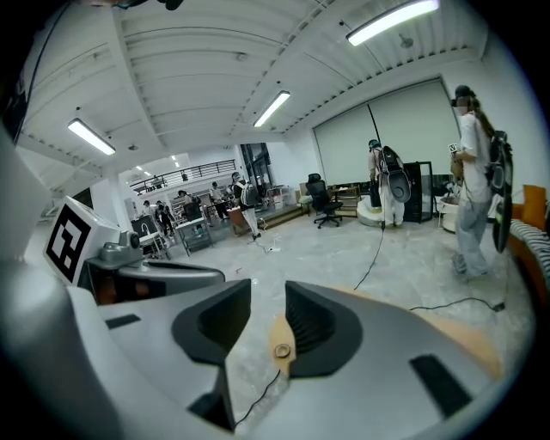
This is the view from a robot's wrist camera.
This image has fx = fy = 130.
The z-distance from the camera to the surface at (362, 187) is two hundred seventy-eight centimetres.
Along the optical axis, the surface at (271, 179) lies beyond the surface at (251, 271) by three hundred fifty-four centimetres.
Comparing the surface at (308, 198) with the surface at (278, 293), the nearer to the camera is the surface at (278, 293).
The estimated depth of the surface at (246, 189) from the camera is two hundred eighty-four centimetres.
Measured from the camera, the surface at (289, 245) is two hundred twenty-three centimetres away.
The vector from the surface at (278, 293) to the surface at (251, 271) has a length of sixty-three centimetres.
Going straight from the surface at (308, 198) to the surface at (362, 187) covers one hundred forty-six centimetres.
